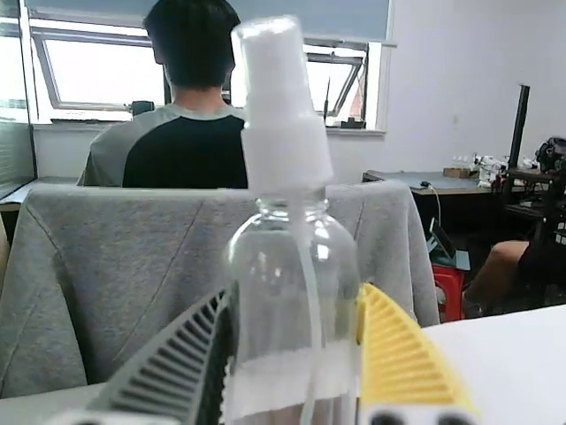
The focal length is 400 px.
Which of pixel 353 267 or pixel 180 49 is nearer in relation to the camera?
pixel 353 267

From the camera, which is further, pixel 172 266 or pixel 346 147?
pixel 346 147

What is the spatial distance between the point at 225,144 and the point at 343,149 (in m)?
1.67

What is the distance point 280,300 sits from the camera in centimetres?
10.5

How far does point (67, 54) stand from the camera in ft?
6.44

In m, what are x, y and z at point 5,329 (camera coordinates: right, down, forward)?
(-0.295, 0.123, 0.423)

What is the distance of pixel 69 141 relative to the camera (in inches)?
79.06

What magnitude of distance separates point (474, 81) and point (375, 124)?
0.69 meters

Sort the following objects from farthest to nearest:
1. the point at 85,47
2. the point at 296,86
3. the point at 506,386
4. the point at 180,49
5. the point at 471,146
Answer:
the point at 471,146 > the point at 85,47 > the point at 180,49 > the point at 506,386 > the point at 296,86

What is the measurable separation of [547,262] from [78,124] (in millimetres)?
2144

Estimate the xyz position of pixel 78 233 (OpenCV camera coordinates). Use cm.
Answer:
(-22.0, 2.1, 42.7)

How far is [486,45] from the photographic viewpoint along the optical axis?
7.959 ft

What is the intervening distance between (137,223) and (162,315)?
11.6 centimetres

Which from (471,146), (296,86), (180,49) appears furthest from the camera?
(471,146)

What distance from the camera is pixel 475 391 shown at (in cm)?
42.0

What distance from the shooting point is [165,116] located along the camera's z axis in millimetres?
773

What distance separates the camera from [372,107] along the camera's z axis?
235.1 cm

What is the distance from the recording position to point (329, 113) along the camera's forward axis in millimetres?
2331

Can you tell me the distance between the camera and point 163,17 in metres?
0.72

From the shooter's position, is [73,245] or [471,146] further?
[471,146]

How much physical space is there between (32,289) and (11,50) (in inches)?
71.04

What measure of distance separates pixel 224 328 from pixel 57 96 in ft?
7.47

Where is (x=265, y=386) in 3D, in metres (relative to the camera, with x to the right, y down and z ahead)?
(-0.005, 0.047, 0.109)
